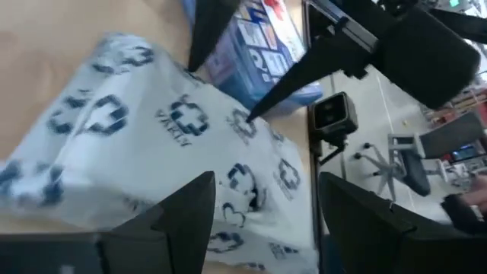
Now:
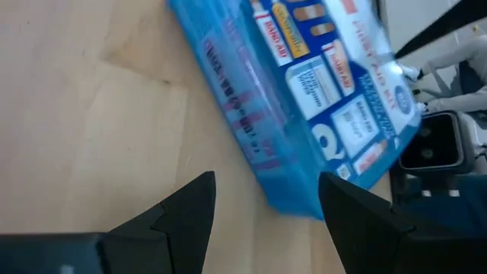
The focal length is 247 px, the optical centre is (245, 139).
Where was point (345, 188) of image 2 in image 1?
on the gripper
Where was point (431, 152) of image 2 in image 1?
[331, 117]
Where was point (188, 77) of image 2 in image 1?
[177, 26]
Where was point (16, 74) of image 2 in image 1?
out of view
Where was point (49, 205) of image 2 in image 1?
[84, 42]
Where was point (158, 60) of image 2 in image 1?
[161, 10]
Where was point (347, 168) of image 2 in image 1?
[268, 81]
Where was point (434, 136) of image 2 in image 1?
[334, 107]
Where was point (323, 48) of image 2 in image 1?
[260, 23]
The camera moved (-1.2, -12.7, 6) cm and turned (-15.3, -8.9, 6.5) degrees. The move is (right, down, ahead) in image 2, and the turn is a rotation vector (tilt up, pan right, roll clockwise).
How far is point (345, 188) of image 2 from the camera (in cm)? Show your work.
Match in image 1: it moves with the camera, so can't triangulate
Depth ≈ 8.6 cm
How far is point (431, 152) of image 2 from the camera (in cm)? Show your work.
Match in image 1: (331, 117)
Lens distortion: small
With the camera's turn undone = (331, 117) rotated by (15.3, 8.9, -6.5) degrees = (377, 29)
Shift in y = 29 - 152 = -123 px
Pixels from centre = 29 - 139 = -110 px
Depth = (focal length · move down - pixels from centre · move ahead) / shift = (247 · (-12.7) - (-110) · 6) / (-123) = (-3136.9 - (-660)) / (-123) = -2476.9 / (-123) = 20.1 cm
